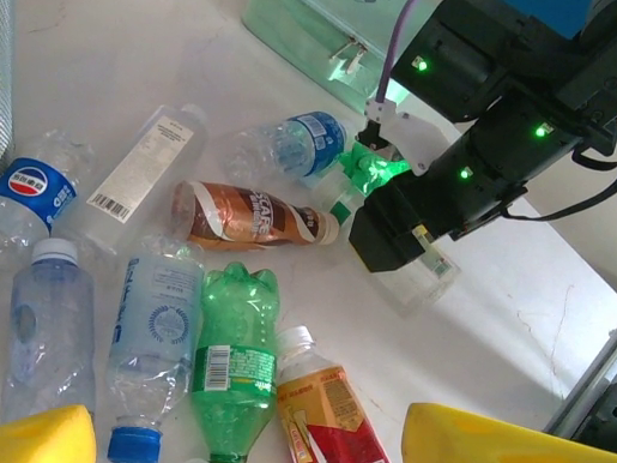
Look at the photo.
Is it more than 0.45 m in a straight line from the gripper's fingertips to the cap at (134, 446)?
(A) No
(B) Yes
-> (A) No
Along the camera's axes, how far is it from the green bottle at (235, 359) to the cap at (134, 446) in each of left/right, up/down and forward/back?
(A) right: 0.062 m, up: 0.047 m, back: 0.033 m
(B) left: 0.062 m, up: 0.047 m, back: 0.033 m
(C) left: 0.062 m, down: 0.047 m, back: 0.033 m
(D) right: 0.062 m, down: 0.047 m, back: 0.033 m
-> (C) left: 0.062 m, down: 0.047 m, back: 0.033 m
